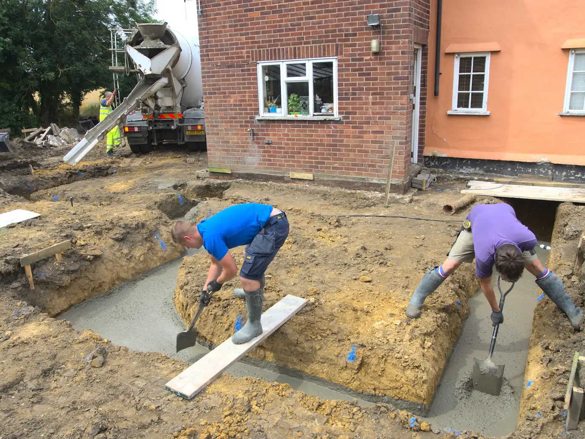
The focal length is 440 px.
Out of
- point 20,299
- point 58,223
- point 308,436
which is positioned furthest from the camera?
point 58,223

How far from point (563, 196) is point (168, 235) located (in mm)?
6766

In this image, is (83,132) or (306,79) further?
(83,132)

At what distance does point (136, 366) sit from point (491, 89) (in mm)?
8379

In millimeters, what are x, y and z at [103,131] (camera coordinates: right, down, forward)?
(-4638, -2150, 10745)

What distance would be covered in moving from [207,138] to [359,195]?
12.5 feet

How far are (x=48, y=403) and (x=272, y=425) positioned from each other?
5.88ft

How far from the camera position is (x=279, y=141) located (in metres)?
9.29

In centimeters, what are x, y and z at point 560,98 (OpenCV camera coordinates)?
(513, -231, 852)

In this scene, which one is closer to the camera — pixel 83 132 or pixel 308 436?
pixel 308 436

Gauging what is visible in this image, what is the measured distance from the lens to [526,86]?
8724 mm

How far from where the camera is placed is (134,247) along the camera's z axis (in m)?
6.82

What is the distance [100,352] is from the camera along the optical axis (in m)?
4.13

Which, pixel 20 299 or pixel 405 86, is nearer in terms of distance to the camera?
pixel 20 299

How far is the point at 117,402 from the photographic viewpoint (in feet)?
11.3

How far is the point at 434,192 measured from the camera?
28.4 ft

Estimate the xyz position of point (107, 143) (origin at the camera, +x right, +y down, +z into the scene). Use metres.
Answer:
(-5.80, -2.37, 13.79)

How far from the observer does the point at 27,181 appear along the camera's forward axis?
10463 millimetres

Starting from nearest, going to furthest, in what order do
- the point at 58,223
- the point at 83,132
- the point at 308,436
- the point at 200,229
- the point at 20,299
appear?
the point at 308,436 → the point at 200,229 → the point at 20,299 → the point at 58,223 → the point at 83,132

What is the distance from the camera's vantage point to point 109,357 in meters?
4.12

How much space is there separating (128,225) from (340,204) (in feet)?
12.3

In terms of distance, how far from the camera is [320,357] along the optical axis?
4.32m

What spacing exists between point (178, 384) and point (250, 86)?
7008mm
